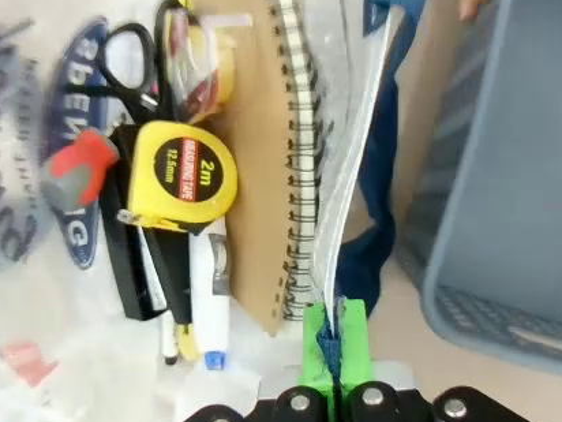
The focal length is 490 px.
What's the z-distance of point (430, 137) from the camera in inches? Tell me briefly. Its depth is about 14.1 in.
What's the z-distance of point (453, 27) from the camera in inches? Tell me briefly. Its depth is about 14.1 in.
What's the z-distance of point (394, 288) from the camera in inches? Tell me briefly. Its depth is about 14.3 in.
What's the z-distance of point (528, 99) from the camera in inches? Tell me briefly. Its depth is about 14.2 in.
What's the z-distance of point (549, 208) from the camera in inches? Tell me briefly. Its depth is about 14.3 in.
